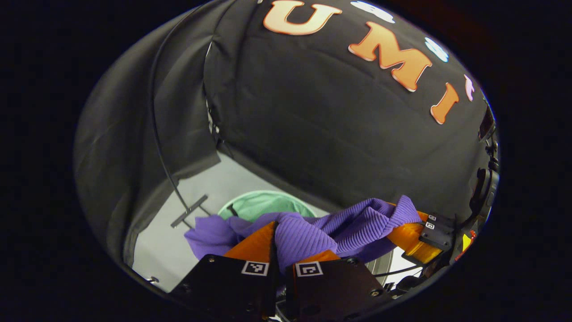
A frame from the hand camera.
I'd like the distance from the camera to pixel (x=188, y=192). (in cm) 72.1 cm
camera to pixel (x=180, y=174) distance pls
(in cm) 68.9 cm
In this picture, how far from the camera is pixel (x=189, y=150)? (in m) 0.637 m
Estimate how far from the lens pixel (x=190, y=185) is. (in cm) 74.5 cm
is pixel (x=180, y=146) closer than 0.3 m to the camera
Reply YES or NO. NO
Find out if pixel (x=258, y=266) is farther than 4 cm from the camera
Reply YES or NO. YES
